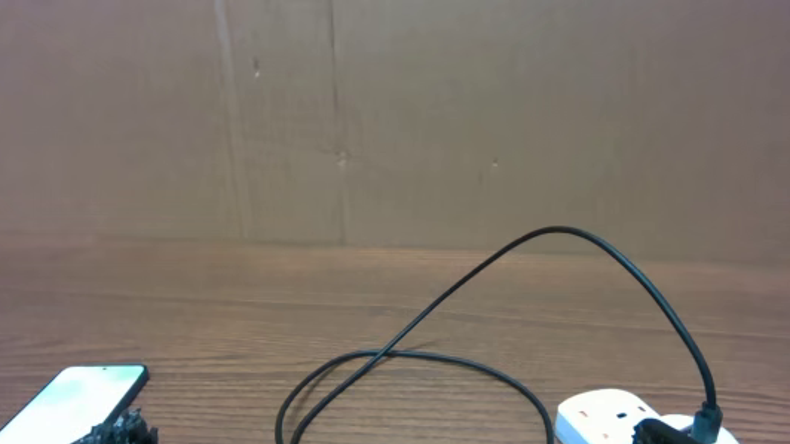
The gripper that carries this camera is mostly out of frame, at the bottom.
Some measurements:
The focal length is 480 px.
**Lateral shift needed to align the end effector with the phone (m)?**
0.244 to the left

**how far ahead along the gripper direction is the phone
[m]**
0.228

